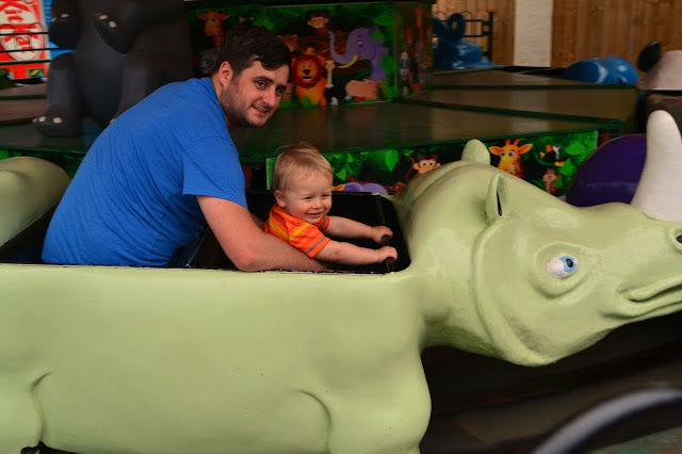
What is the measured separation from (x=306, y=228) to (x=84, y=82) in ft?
4.47

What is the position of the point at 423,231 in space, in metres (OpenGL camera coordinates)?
(0.14, -0.01, -1.12)

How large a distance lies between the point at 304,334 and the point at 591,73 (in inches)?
146

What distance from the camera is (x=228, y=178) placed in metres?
1.13

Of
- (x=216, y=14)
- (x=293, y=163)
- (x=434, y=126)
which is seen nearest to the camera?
(x=293, y=163)

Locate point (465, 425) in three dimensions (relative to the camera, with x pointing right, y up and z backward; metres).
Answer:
(0.24, -0.38, -1.30)

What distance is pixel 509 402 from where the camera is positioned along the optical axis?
1.37m

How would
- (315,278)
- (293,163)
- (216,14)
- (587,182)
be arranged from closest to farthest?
(315,278)
(293,163)
(587,182)
(216,14)

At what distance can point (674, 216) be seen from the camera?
112 centimetres

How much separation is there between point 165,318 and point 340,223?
1.49ft

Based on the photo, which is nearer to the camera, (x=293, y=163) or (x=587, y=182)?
(x=293, y=163)

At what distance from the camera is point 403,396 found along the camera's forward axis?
3.52 ft

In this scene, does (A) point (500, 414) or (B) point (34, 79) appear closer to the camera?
(A) point (500, 414)

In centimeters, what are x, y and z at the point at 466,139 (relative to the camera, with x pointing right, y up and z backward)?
(38, 27, -205)

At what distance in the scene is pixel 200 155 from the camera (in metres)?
1.15

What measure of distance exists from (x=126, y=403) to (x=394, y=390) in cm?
44

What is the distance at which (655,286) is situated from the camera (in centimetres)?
112

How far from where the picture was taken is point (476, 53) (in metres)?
5.04

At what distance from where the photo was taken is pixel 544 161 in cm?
213

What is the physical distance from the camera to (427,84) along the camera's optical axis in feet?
11.3

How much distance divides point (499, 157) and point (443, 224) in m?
1.05

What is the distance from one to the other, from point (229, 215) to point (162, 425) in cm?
37

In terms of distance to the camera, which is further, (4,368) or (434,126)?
(434,126)
